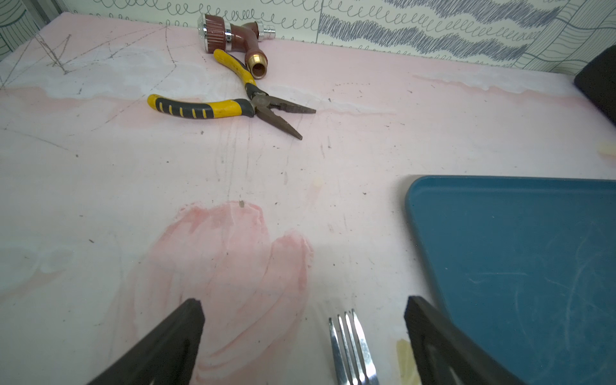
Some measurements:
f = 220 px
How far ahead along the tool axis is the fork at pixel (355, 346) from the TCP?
0.6 inches.
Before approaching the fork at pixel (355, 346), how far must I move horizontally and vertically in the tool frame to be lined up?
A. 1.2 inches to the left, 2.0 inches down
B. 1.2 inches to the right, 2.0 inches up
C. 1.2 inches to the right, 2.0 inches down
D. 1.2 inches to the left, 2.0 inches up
C.
